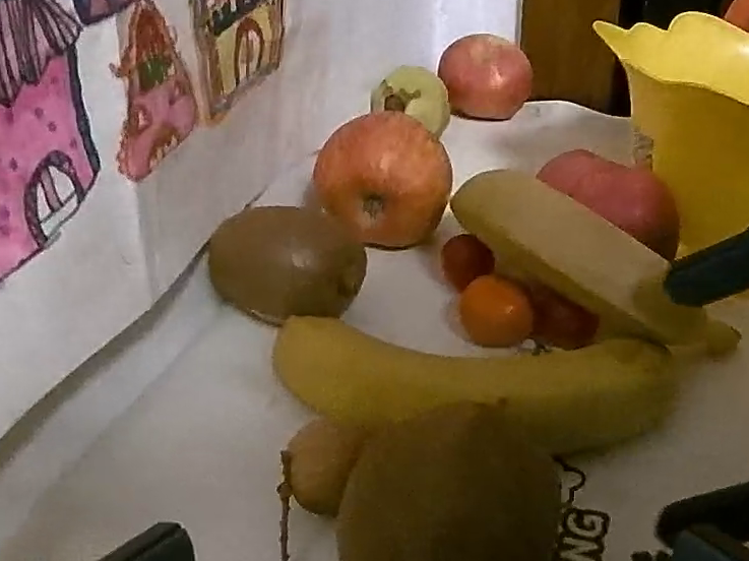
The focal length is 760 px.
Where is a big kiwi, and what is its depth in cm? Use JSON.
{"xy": [447, 518], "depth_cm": 17.5}
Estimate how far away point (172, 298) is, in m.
0.285
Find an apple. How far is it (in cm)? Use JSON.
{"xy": [485, 78], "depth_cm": 50.6}
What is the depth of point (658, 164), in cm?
33.6
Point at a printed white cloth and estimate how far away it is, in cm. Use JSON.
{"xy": [224, 417], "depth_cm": 26.1}
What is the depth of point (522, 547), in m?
0.183
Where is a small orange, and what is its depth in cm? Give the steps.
Position in the image: (495, 310)
Edges: (456, 310), (534, 310)
Size in the image = 534 − 456 = 78 px
True size ≈ 3.1 cm
Depth = focal length × true size ÷ size in the image = 760 × 3.1 ÷ 78 = 30.2 cm
